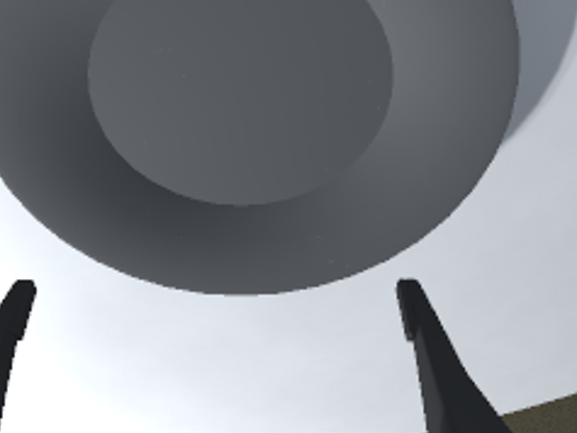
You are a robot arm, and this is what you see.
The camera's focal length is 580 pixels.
Seen from the camera, point 213,317 lies further off than point 383,69 by about 90 mm.
The camera is separated from the plate at 239,54 by 164 mm.
Point 191,387 sits 307 mm from the camera.
In camera coordinates, point 220,105 has a depth of 177 mm.
Point 495,242 appears at a camera distance of 236 mm.
Looking through the camera, point 351,149 is about 192 mm away.
The z-distance from the camera to point 419,215 is 200 mm.
The straight-line distance between point 351,149 and the plate at 239,54 is 52 mm.
